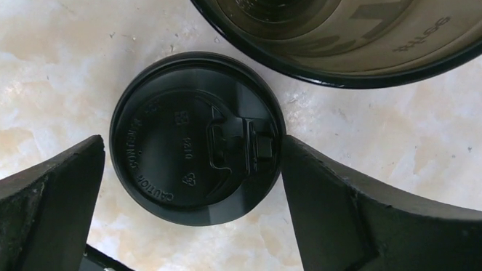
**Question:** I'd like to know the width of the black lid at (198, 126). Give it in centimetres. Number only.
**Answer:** 7.8

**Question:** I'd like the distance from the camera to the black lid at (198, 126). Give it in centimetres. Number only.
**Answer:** 14.3

